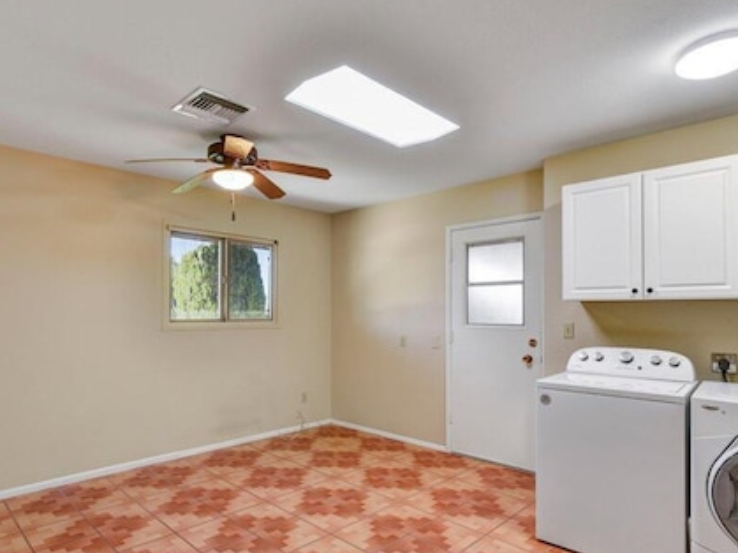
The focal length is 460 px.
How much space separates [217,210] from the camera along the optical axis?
4488 millimetres

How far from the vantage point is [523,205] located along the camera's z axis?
13.1 ft

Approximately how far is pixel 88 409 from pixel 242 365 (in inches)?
56.5

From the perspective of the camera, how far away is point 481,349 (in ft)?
13.9

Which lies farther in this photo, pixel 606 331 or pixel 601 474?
pixel 606 331

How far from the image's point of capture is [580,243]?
3101 mm

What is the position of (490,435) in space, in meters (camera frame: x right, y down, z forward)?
(1.08, 1.43, 4.11)

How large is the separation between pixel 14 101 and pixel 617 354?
3.93 meters

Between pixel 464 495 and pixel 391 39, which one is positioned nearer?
pixel 391 39

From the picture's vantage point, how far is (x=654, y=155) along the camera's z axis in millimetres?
3115

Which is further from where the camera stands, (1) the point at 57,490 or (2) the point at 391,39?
(1) the point at 57,490

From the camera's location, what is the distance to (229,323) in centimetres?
455

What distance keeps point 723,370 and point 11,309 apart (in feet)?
15.4

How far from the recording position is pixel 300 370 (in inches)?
203

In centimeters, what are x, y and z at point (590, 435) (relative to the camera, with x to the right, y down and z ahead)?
(122, 89, 257)

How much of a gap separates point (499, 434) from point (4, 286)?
13.4 feet

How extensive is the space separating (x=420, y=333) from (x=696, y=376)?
2.36 metres

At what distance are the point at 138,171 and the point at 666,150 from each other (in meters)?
3.98

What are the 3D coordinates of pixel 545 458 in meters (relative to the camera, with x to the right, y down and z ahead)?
(1.03, 1.08, 2.72)

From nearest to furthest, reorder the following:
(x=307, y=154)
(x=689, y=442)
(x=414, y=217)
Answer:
(x=689, y=442) < (x=307, y=154) < (x=414, y=217)

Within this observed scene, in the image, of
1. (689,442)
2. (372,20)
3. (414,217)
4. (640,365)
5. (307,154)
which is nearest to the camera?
(372,20)

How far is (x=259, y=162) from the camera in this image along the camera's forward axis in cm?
300

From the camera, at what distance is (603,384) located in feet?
8.58
